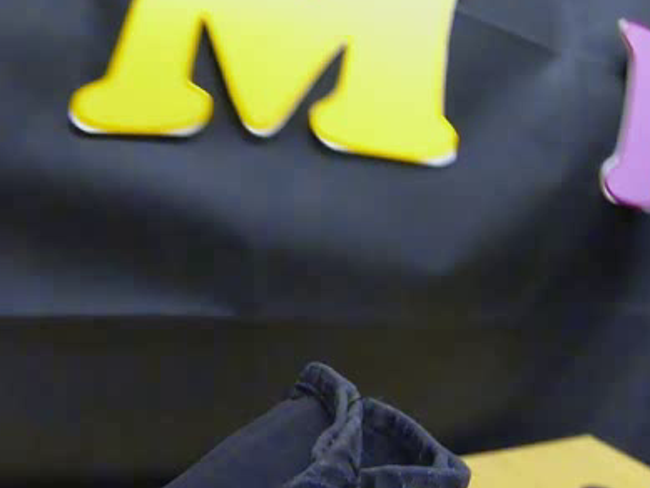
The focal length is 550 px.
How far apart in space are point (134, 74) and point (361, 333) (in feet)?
1.007

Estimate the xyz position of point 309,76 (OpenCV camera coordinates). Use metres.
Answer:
(-0.014, -0.157, 0.418)

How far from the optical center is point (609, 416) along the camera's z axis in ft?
2.048

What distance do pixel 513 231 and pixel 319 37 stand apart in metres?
0.277

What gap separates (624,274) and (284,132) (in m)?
0.460

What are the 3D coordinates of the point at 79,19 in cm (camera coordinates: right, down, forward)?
(-18.7, -21.1, 35.2)

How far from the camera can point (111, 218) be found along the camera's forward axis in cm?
37.2

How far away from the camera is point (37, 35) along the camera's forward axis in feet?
1.120

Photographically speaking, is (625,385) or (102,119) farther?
(625,385)

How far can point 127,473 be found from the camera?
0.385 metres

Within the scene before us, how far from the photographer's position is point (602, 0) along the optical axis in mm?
532

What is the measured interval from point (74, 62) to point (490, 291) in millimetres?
441

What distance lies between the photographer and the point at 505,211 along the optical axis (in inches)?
19.82

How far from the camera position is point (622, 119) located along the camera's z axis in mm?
559

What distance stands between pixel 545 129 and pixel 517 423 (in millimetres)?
379

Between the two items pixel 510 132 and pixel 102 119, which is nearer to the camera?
pixel 102 119

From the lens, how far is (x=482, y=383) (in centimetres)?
52.7

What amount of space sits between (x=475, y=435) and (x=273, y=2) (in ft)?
1.741

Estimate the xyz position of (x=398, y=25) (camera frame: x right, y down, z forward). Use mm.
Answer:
(59, -228, 446)

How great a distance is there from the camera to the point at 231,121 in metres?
0.400
